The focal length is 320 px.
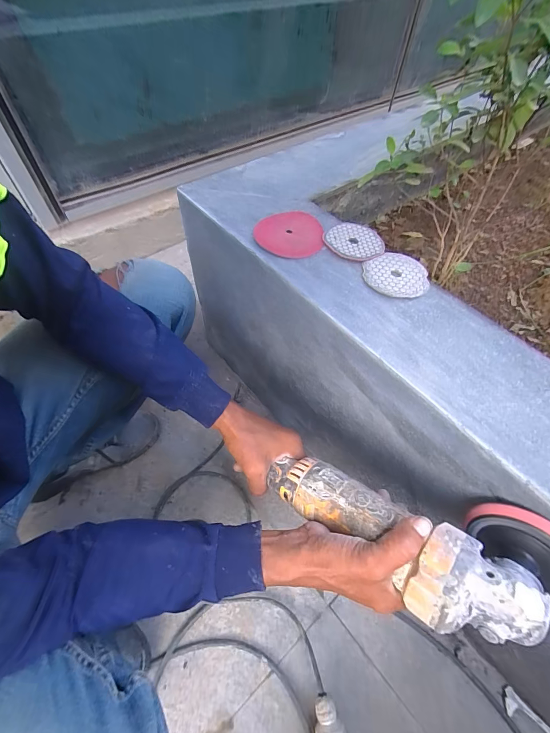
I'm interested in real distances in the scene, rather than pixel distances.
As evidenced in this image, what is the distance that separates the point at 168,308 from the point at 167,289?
0.024 metres

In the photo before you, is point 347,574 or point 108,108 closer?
point 347,574

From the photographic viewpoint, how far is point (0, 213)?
25.2cm

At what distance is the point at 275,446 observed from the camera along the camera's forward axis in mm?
394

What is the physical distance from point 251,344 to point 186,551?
36.4cm

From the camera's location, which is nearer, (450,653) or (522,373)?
(522,373)

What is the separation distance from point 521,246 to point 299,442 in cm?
58.5

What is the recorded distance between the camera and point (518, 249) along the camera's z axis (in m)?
0.608

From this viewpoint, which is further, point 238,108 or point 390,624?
point 238,108

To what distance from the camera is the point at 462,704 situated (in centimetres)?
48.7

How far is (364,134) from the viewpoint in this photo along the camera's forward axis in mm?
624

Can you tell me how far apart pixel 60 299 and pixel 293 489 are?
1.010ft

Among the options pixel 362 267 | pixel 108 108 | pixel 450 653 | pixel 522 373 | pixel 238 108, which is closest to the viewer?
pixel 522 373

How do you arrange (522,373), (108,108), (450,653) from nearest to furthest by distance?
(522,373)
(450,653)
(108,108)

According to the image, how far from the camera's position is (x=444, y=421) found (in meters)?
0.314

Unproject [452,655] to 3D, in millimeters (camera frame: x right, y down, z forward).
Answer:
(286, 466, 520)

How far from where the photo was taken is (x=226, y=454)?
67.9 centimetres

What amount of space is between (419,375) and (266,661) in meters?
0.507

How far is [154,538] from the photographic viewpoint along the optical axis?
31.9cm

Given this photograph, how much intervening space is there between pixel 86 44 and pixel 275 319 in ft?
2.638

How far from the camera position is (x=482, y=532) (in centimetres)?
30.8

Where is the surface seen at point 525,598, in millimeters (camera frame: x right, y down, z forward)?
(192, 178, 248)

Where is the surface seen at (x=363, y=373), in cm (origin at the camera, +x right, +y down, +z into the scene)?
(10.4, 0.8, 37.6)
